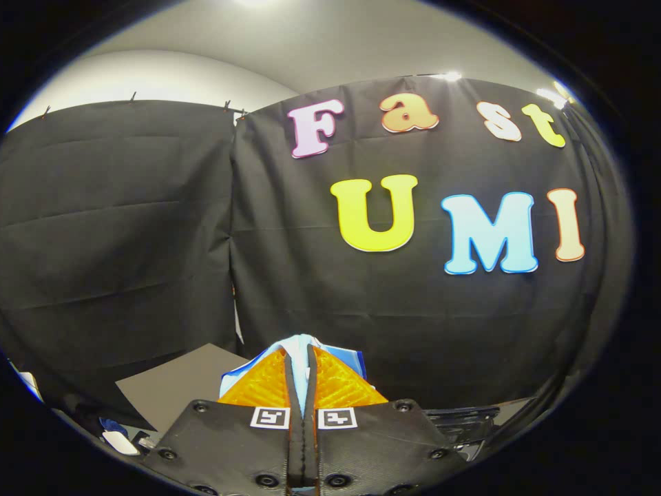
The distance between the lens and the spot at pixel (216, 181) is 89.9 cm.
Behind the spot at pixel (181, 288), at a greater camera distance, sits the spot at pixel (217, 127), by 14.7 cm.
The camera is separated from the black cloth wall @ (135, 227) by 60.2 cm.
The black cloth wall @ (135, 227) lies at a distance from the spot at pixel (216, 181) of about 44.4 cm.
